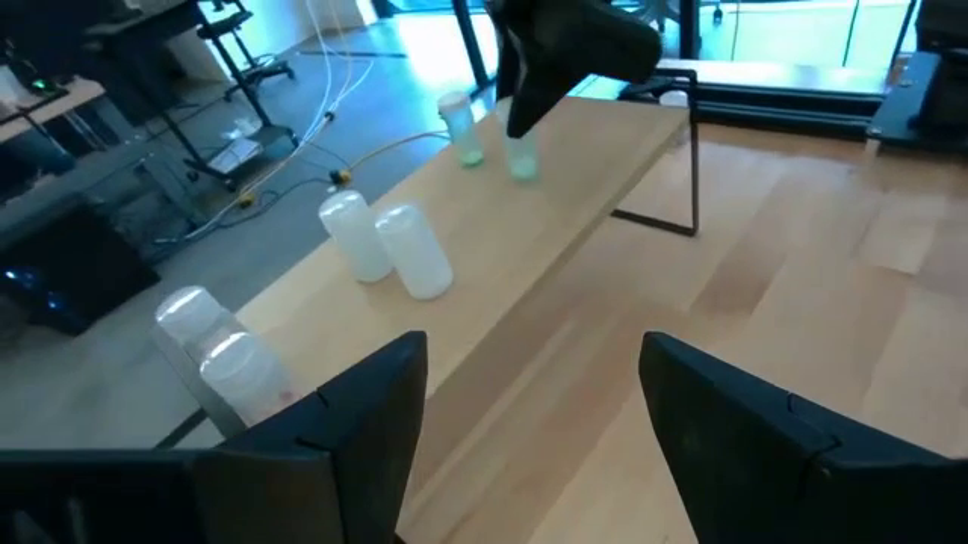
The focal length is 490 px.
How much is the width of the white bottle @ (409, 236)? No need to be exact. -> Around 0.03 meters across.
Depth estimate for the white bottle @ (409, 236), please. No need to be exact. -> 0.30 meters.
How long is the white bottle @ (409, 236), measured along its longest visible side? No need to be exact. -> I'd guess 0.06 meters.
